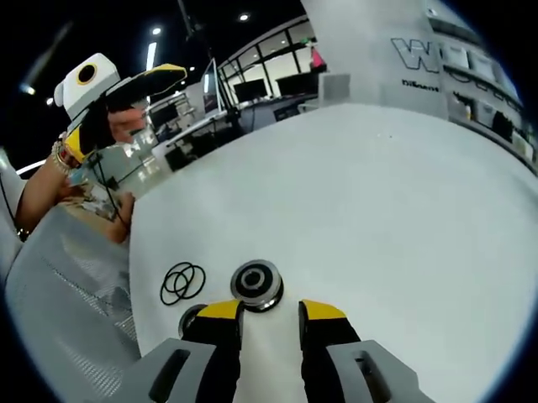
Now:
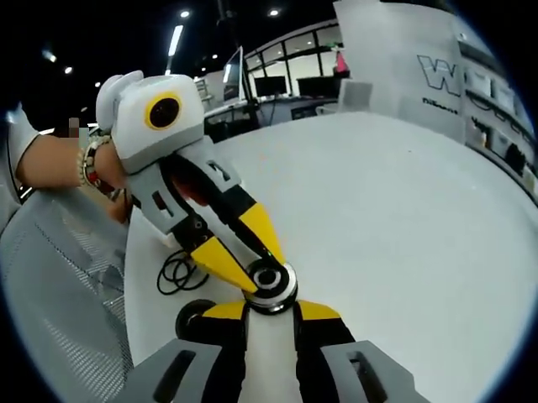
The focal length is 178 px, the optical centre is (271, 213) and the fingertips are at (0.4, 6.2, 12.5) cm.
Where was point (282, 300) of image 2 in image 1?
[269, 297]
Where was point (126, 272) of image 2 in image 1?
[132, 289]
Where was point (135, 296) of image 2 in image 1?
[142, 310]
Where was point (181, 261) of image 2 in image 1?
[180, 273]
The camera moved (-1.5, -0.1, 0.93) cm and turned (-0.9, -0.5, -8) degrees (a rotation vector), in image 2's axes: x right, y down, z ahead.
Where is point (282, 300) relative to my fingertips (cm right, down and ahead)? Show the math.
In image 1: (269, 297)
Lens distortion: small
Corrected for the turn = (269, 297) rotated by (0.9, 0.5, 8) degrees = (259, 293)
Shift in x = 259 - 282 = -23 px
Pixels from centre = 259 - 271 = -12 px
Depth = (focal length × move right - pixels from centre × move ahead) / shift = (178 × (-1.5) - (-12) × 0.93) / (-23) = (-267 - (-11.16)) / (-23) = -255.84 / (-23) = 11.1 cm
Right of the camera ≈ 0.7 cm
Down from the camera ≈ 5.9 cm
From the fingertips = (right, down, depth) - fingertips = (0.7, 5.9, 11.1) - (0.4, 6.2, 12.5) = (0.3, -0.3, -1.4) cm
Between the fingers? yes
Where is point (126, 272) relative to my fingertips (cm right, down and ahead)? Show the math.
In image 1: (132, 289)
Lens distortion: too large to triangulate
Estimated depth ≈ 16.2 cm
Right of the camera ≈ -18.5 cm
Down from the camera ≈ 7.5 cm
From the fingertips = (right, down, depth) - fingertips = (-18.5, 7.5, 16.2) - (0.4, 6.2, 12.5) = (-18.9, 1.3, 3.7) cm
Between the fingers? no
